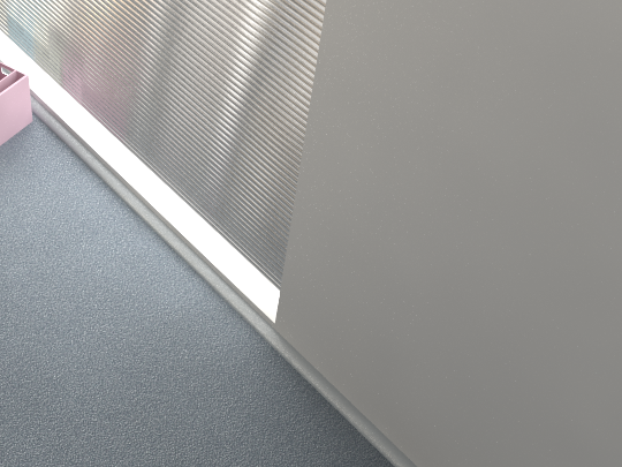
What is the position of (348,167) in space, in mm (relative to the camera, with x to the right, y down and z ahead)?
(84, -149, 2377)

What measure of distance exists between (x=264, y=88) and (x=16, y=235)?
1.01m

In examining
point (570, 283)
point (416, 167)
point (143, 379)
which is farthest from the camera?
point (143, 379)

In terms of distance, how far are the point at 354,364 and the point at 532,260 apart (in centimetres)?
78

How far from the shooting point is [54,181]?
3.31m

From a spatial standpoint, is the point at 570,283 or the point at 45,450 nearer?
the point at 570,283

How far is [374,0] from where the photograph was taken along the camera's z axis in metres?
2.09

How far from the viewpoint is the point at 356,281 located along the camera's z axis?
2.54 metres

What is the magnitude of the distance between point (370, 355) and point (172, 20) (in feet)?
3.46

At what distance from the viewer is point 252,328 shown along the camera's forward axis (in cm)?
297

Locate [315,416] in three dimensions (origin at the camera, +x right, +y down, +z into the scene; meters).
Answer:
(0.01, 0.50, 2.78)

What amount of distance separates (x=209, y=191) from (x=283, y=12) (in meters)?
0.76

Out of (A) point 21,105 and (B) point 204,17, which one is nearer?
(B) point 204,17

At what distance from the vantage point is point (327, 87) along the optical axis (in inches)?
91.1

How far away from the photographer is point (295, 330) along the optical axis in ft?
9.37

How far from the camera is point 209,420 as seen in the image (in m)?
2.72

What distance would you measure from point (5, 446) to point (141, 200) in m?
0.98

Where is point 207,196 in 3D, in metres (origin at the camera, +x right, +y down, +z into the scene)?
(-0.31, -0.11, 3.06)

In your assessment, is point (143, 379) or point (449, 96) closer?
point (449, 96)

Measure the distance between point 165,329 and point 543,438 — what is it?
1.16 meters

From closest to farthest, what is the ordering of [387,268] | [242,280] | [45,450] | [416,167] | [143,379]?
[416,167]
[387,268]
[45,450]
[143,379]
[242,280]

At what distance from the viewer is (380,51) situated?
214 cm

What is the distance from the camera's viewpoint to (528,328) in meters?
2.14
